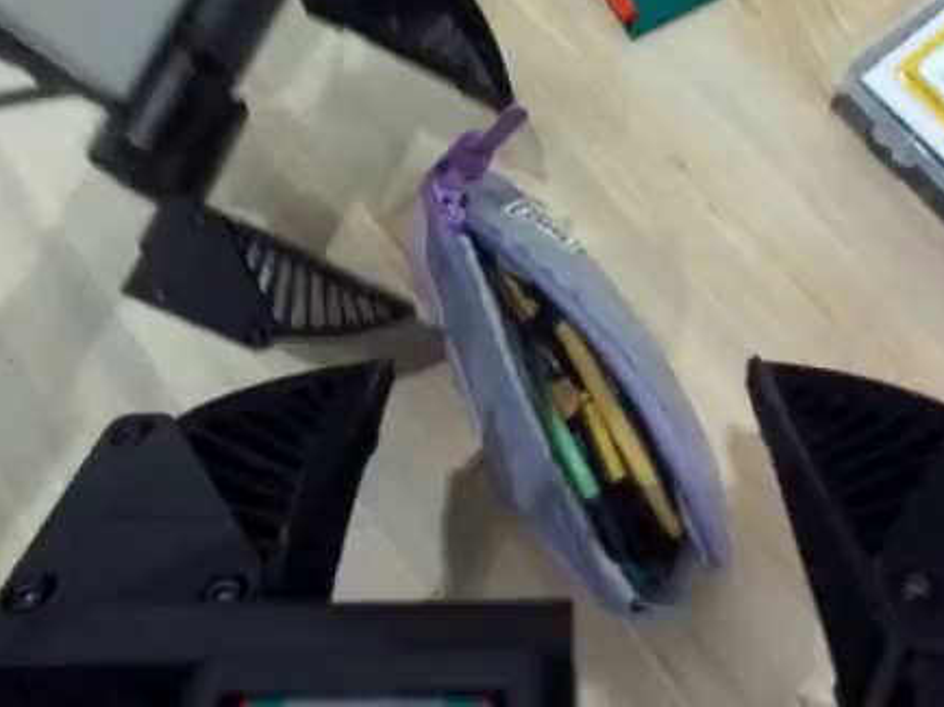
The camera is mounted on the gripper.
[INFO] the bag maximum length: 205 mm.
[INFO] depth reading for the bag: 363 mm.
